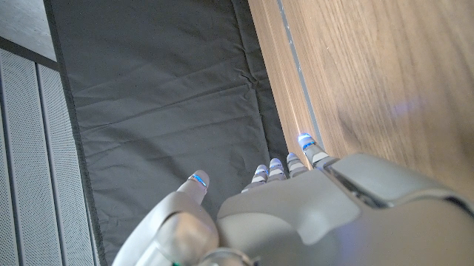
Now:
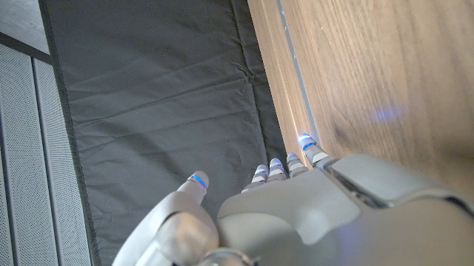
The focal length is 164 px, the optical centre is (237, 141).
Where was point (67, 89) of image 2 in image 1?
[73, 95]
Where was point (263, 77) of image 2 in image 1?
[266, 82]
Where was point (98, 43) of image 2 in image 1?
[104, 51]
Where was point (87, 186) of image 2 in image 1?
[94, 191]
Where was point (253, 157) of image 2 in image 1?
[257, 161]
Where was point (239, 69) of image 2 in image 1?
[242, 75]
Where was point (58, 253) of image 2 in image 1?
[63, 257]
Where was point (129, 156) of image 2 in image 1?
[135, 161]
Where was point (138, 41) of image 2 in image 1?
[144, 48]
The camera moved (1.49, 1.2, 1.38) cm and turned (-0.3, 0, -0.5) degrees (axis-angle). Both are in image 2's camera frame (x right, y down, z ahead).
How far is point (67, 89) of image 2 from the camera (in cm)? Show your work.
Same point in image 1: (73, 95)
Lens distortion: small
With the camera's turn undone = (73, 95) rotated by (0.3, 0, 0.5) degrees = (73, 93)
Disparity in x = 73 − 67 = 6 px, too small to triangulate
Depth by eye ≈ 68.0 cm
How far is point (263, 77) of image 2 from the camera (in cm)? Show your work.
Same point in image 1: (266, 82)
Lens distortion: small, but non-square pixels can throw off triangulation
Depth by eye ≈ 59.0 cm
